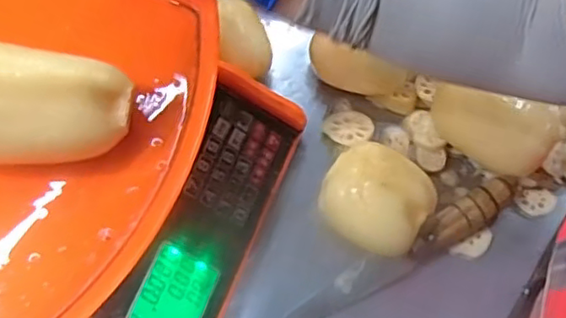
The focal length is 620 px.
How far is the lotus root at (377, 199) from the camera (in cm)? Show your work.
Edge pixels: (328, 169), (421, 226)
Actual size ≈ 8.6 cm
Size in pixels = √((421 − 328)² + (226 − 169)²) = 109 px
Depth = focal length × actual size ÷ size in pixels = 620 × 8.6 ÷ 109 = 48.9 cm
